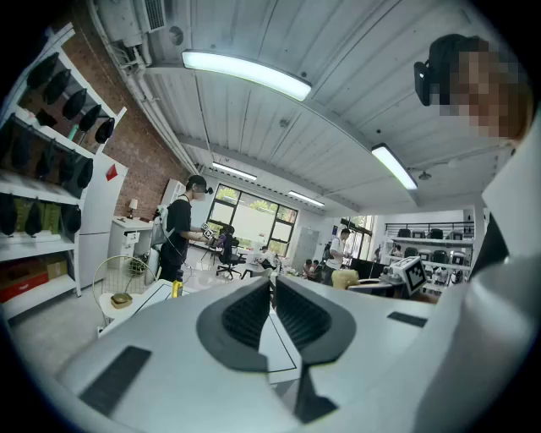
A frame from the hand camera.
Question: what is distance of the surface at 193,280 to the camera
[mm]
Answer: 2012 mm or so.

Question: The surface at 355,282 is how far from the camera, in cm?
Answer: Its depth is about 24.5 cm.

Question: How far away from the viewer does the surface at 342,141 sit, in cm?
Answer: Approximately 163.5 cm.

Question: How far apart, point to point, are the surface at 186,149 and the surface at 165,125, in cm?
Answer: Looks like 162.1 cm.

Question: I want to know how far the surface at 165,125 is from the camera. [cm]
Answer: I'd say 152.9 cm.

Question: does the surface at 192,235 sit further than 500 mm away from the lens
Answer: Yes.

